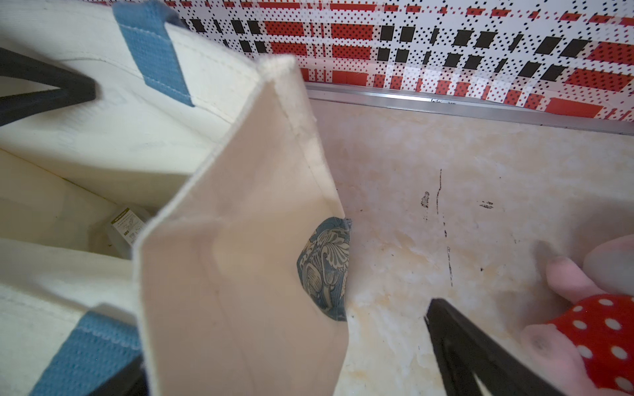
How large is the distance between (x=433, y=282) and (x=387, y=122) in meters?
0.260

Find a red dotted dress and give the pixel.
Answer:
[597, 336]

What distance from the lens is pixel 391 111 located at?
1.368 feet

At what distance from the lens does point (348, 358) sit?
0.239 meters

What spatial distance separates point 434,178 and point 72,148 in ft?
1.368

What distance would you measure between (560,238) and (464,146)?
0.165 meters

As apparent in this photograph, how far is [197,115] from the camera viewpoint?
13.6 cm

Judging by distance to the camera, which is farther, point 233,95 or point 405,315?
point 405,315

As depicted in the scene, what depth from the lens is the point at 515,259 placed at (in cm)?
27.2

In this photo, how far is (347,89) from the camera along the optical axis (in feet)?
1.397

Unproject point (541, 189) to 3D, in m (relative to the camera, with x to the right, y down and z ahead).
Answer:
(0.317, -0.008, 0.315)

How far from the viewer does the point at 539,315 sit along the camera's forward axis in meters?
0.242

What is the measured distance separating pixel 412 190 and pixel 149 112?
0.314 metres

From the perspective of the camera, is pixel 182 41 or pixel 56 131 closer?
pixel 182 41

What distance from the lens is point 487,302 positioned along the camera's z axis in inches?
9.93

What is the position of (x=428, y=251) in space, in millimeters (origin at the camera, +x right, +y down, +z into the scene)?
(140, 67, 284)

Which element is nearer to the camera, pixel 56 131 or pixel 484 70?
pixel 56 131

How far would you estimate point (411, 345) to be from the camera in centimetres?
23.9
